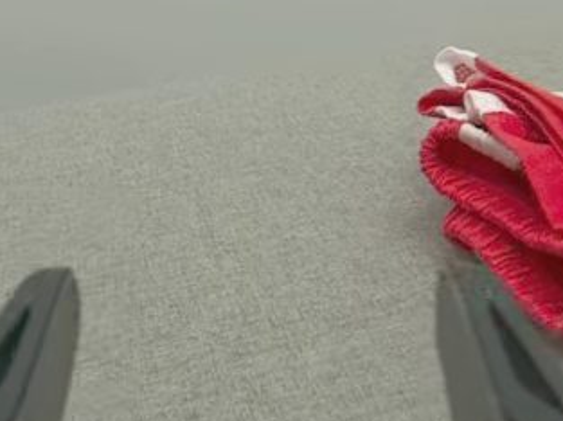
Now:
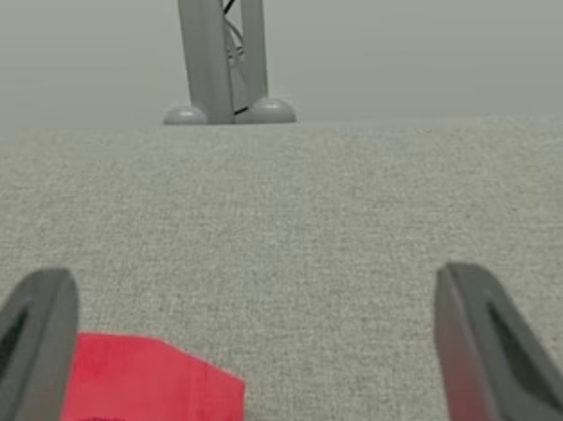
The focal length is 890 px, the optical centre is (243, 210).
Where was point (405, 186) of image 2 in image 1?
[15, 166]
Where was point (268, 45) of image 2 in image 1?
out of view
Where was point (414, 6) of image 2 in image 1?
out of view
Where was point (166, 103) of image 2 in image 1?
out of view
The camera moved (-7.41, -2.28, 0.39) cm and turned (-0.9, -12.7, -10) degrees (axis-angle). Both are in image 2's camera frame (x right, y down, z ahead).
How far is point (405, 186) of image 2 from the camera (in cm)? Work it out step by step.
Same point in image 1: (15, 166)
Lens distortion: small
With the camera's turn undone = (15, 166) rotated by (0.9, 12.7, 10) degrees = (228, 133)
Disparity in x = 228 - 405 = -177 px
Pixels from centre = 228 - 243 = -15 px
Depth = (focal length * move right - pixels from centre * move ahead) / disparity = (890 * (-7.41) - (-15) * 0.39) / (-177) = (-6594.9 - (-5.85)) / (-177) = -6589.05 / (-177) = 37.2 cm
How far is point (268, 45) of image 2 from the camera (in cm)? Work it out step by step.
Same point in image 1: out of view, so can't triangulate
Depth by eye ≈ 72.9 cm
